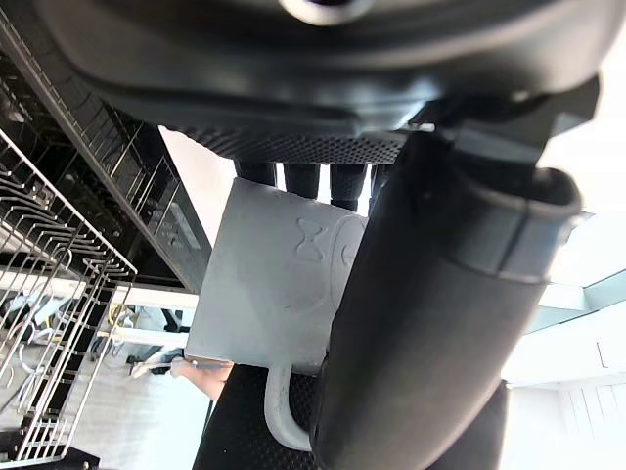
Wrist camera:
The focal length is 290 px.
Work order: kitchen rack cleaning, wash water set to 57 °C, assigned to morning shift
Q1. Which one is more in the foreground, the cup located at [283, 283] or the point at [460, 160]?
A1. point at [460, 160]

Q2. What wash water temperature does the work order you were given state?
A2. 57 °C

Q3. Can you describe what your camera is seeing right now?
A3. A pale grey-white cup with a curved handle is seen close up among black gripper parts, with wire racks on the left and a bright white room behind.

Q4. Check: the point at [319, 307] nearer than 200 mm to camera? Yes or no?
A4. Yes

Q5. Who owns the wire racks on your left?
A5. Can't tell from the photo.

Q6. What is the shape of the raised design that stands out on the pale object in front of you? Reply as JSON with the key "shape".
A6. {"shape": "bow"}

